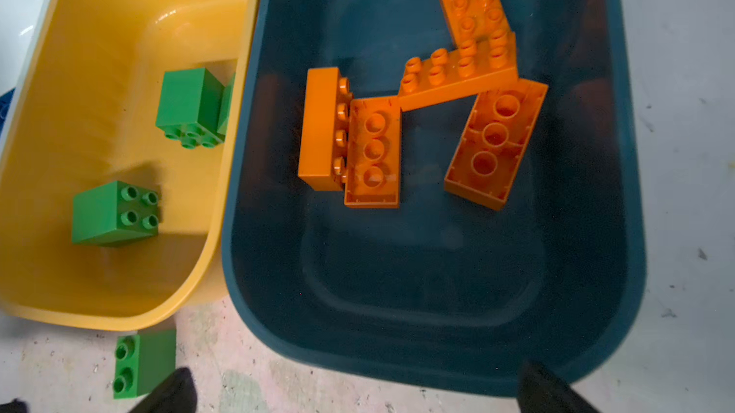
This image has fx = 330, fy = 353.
Suppose the green brick located at x=116, y=213 leans over sideways onto the orange brick located at x=506, y=109. Which side of the green brick located at x=116, y=213 should be propped, right or left, camera's view?
Options: right | left

right

Suppose the photo fades out column by column, beginning on the left. Is the orange brick located at x=506, y=109 gone before the middle of the picture?
Options: yes | no

no

